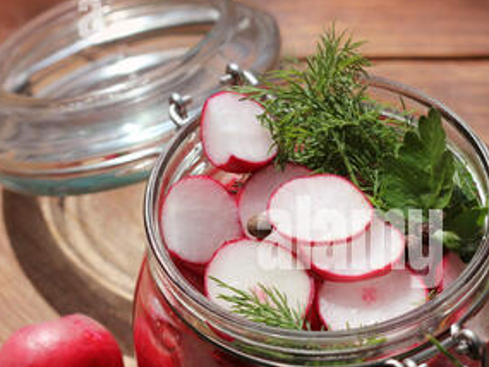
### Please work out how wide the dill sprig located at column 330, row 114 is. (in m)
0.043 metres

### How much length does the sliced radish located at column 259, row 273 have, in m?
0.029 metres

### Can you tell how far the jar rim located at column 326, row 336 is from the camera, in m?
0.399 metres

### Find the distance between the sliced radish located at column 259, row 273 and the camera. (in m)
0.420 metres

